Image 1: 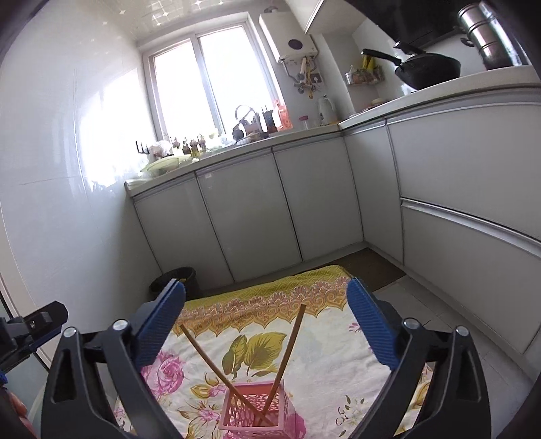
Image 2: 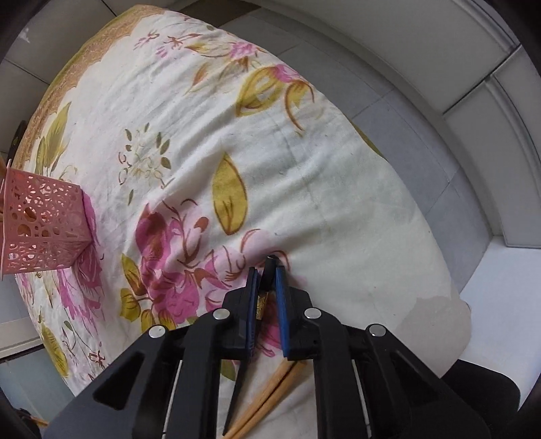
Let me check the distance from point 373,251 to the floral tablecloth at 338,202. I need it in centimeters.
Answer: 3.8cm.
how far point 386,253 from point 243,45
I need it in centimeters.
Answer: 20.8cm.
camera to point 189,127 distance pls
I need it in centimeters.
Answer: 13.7cm.
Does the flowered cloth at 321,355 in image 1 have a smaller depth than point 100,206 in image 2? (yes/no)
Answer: No.
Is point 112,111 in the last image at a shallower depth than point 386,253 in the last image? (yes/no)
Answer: No.
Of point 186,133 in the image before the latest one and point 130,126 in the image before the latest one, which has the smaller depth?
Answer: Point 130,126 in the image before the latest one.
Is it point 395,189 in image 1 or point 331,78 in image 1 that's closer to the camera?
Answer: Point 395,189 in image 1.
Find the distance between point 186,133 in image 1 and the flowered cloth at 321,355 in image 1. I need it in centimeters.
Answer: 171.1cm.
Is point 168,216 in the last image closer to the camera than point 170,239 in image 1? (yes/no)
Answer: Yes.
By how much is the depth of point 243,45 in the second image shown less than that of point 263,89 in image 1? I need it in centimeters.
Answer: 136.1cm.
